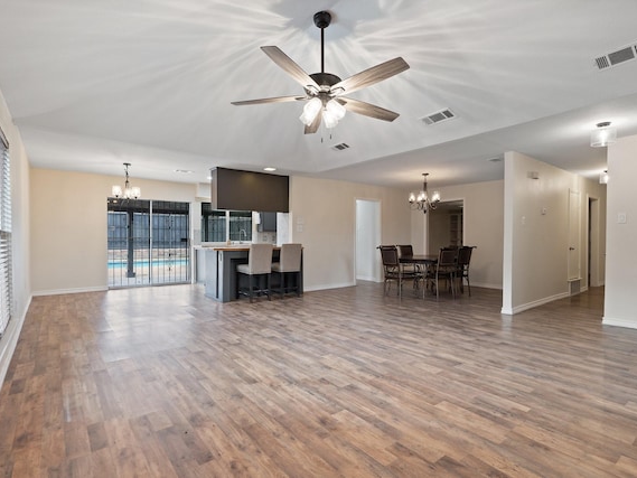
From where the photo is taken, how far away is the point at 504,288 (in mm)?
5002

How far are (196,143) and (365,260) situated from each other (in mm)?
5454

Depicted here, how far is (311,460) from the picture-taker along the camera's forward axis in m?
1.71

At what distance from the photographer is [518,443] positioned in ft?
6.03

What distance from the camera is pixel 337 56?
10.7 feet

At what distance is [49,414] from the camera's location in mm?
2153

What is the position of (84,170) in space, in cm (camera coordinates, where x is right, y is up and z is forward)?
(-448, 131, 657)

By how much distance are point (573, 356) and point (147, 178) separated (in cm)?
790

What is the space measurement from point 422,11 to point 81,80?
3.04 m

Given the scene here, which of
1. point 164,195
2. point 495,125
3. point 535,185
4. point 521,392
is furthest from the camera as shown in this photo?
point 164,195

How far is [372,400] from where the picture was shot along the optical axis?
2.33 m

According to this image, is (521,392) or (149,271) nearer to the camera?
(521,392)

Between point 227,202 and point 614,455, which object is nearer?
point 614,455

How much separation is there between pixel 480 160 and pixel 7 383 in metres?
6.27

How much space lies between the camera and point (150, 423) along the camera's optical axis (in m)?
2.04

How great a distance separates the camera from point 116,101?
11.8 feet

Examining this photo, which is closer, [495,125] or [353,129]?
[495,125]

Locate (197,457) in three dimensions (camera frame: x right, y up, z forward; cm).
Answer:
(-61, -111, 173)

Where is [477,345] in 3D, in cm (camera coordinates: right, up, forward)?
(163, -109, 350)

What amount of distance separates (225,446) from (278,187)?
5381 millimetres

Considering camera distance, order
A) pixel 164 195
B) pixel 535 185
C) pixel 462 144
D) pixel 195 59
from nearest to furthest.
pixel 195 59
pixel 462 144
pixel 535 185
pixel 164 195

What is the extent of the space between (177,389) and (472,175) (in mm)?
6488

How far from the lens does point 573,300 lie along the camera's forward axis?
234 inches
